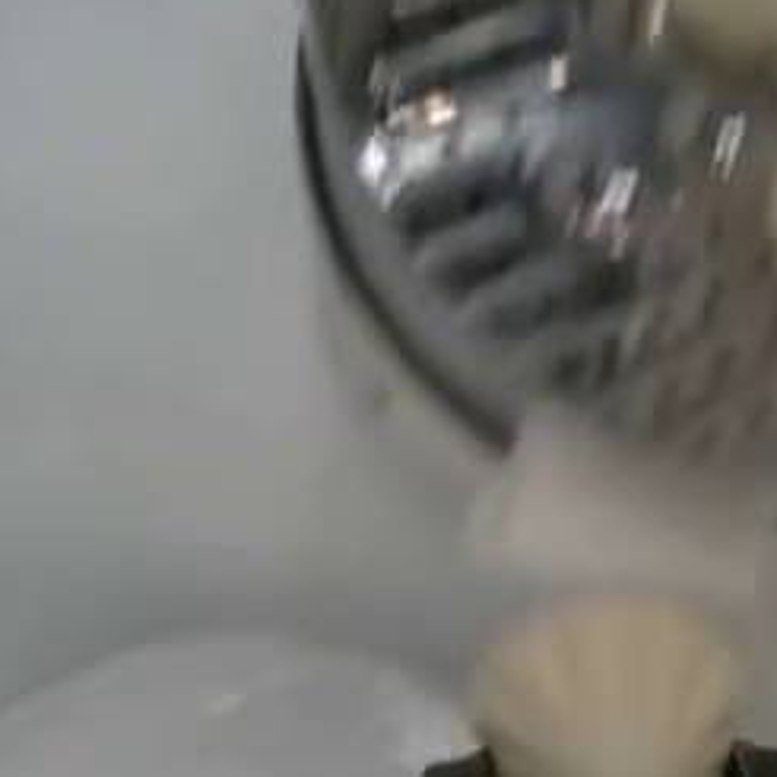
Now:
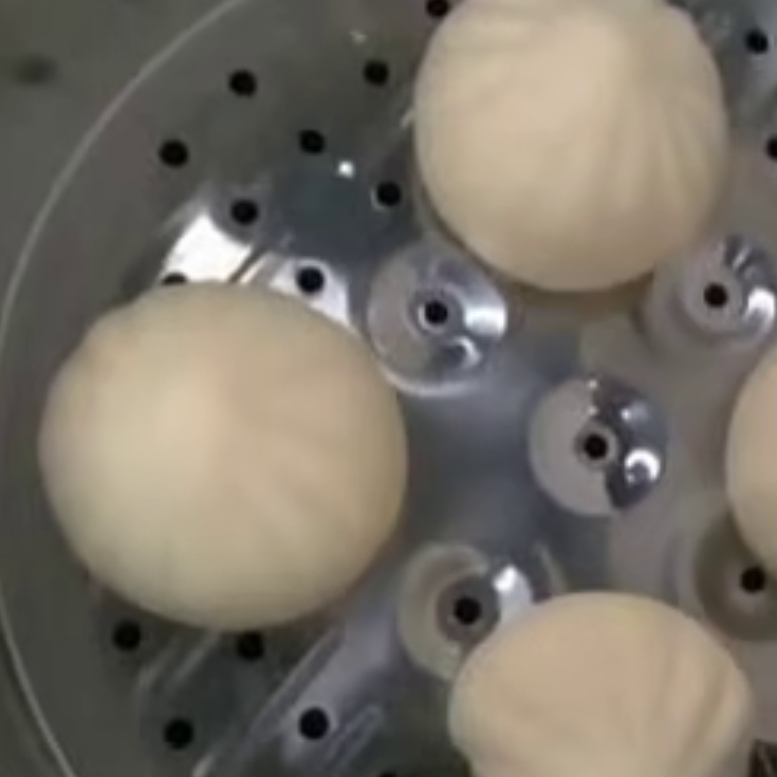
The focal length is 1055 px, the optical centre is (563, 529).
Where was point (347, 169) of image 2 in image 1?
out of view
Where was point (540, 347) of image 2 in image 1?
[689, 71]
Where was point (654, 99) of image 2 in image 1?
out of view
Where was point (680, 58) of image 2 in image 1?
out of view
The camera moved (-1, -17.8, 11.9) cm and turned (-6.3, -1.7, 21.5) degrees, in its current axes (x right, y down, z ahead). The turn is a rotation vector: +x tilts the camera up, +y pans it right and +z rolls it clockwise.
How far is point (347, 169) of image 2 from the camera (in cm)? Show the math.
Match in image 1: out of view, so can't triangulate
Estimated depth ≈ 25.5 cm
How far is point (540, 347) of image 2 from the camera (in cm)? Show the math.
Match in image 1: (689, 71)
Lens distortion: small
With the camera's turn undone = (689, 71) rotated by (6.3, 1.7, -21.5) degrees = (518, -94)
Disparity in y = -94 − 347 = -441 px
Pixels from centre = -94 − 529 = -623 px
Depth = (focal length × move down − pixels from centre × move ahead) / disparity = (1055 × (-17.8) − (-623) × 11.9) / (-441) = (-18779 − (-7413.7)) / (-441) = -11365.3 / (-441) = 25.8 cm
